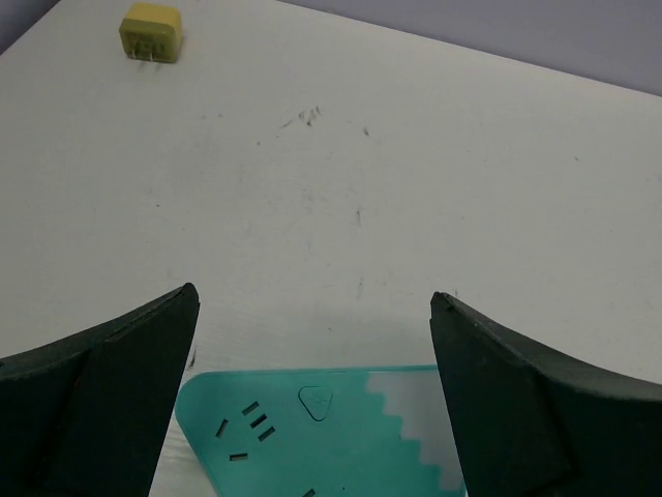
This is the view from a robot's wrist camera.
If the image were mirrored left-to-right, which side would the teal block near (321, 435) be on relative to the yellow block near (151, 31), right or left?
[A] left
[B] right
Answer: A
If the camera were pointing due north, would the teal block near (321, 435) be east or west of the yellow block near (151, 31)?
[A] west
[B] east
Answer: B
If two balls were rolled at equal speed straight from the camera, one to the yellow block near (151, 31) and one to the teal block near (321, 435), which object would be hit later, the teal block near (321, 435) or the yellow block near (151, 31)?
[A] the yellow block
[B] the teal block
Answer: A
